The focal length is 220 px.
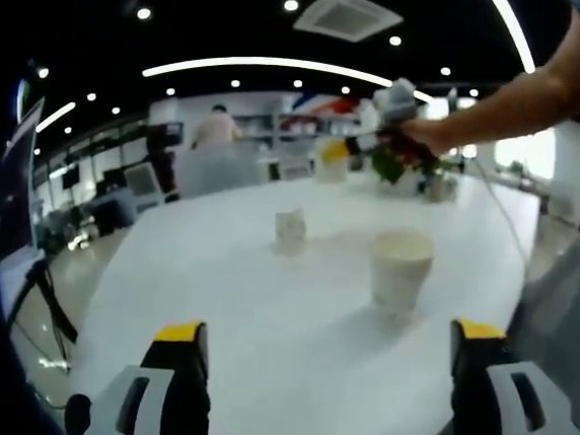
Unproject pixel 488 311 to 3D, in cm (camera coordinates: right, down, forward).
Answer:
(27.5, 13.1, 18.5)

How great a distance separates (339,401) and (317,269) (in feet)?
0.77

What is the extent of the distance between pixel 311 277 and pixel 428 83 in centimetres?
571.6

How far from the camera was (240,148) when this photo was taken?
1.15m

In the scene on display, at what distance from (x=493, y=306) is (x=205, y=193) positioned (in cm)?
121.1

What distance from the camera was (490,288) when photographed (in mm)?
225

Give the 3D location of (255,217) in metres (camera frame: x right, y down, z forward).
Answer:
(-0.106, -0.001, 0.651)

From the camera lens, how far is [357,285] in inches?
12.02

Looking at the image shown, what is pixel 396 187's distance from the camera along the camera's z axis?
31.00 inches

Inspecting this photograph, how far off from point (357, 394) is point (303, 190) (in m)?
0.87

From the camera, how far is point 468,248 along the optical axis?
1.156 ft

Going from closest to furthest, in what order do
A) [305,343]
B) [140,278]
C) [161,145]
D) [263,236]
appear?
[305,343], [140,278], [263,236], [161,145]

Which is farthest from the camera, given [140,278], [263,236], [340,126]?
[340,126]

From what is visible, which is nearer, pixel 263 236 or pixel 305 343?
pixel 305 343

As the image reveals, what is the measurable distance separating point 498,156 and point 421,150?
5495 mm

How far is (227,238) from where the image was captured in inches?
20.40

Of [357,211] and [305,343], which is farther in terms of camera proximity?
[357,211]

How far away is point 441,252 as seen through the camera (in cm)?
35.9

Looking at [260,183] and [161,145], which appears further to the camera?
[161,145]

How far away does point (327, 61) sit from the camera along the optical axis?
376.8 centimetres

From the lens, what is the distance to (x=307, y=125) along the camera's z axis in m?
5.31

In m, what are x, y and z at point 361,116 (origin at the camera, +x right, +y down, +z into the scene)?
(2.016, -3.071, 5.696)

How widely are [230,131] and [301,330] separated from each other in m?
2.45
